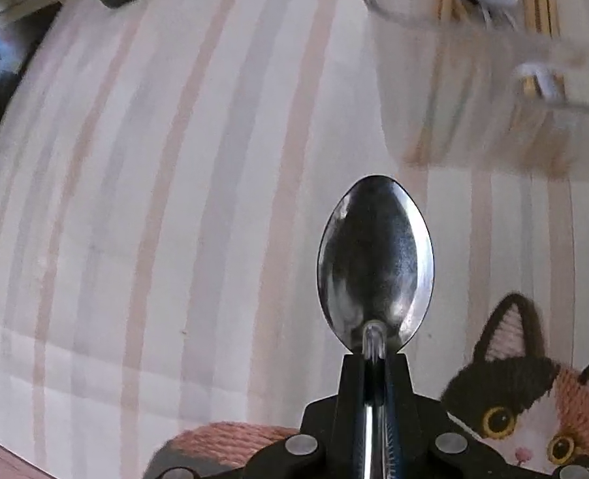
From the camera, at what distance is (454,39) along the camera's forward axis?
0.097 meters

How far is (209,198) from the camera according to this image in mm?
219

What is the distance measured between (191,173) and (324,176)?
3.08 inches

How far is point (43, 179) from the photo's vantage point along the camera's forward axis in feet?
0.838

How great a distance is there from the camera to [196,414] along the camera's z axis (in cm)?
19.0

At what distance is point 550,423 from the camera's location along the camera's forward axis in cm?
15.0

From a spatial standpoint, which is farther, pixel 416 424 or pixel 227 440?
pixel 227 440

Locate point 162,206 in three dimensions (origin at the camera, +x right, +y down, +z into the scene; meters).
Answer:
(-0.077, -0.019, 0.224)

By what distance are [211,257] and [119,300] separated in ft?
0.209

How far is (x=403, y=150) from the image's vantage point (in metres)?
0.193

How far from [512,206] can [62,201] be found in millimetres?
282

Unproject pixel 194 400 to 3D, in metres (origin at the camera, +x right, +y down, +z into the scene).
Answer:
(-0.055, 0.082, 0.192)

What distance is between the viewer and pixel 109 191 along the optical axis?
0.776 feet

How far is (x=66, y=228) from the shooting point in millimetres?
238

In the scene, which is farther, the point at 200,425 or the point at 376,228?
the point at 200,425

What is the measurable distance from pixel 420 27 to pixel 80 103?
0.269 meters
